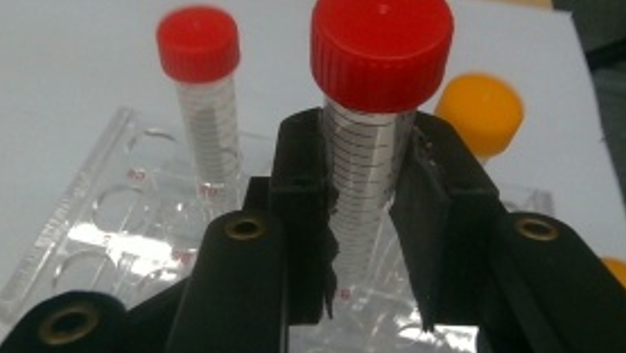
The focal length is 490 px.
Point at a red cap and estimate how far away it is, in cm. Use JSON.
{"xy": [383, 26], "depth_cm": 5.9}
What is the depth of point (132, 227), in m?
0.150
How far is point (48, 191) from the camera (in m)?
0.235
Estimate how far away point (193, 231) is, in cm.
15.1
